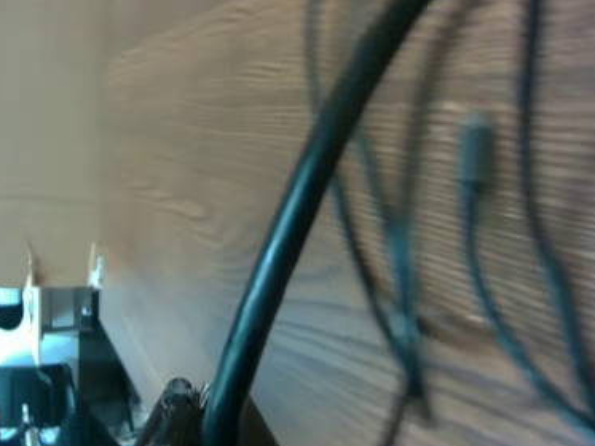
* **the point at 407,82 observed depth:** 237 mm
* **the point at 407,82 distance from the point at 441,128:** 30 mm
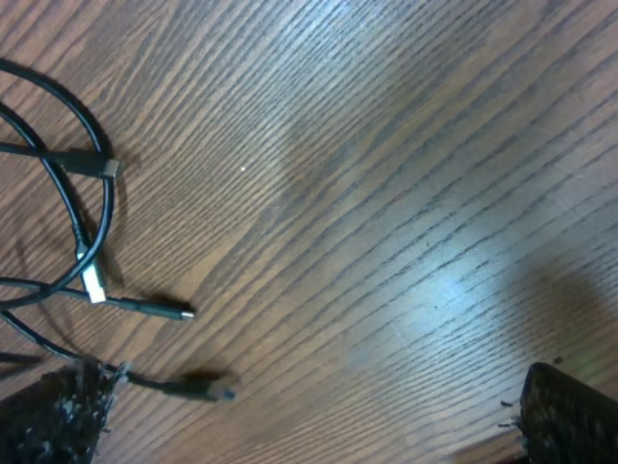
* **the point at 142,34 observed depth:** 181 mm
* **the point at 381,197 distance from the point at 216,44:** 97 mm
